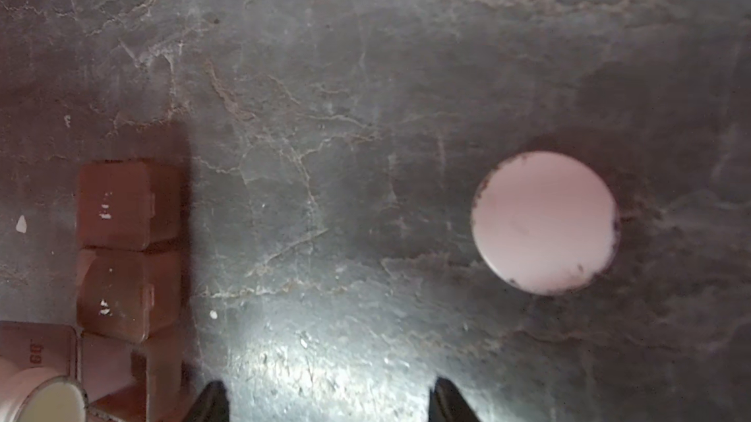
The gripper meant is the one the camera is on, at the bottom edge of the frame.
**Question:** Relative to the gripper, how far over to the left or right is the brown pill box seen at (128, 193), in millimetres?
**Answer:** 65 to the left

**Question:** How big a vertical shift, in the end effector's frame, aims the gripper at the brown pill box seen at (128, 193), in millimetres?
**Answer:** 7 up

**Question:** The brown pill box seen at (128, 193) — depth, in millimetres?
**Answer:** 154

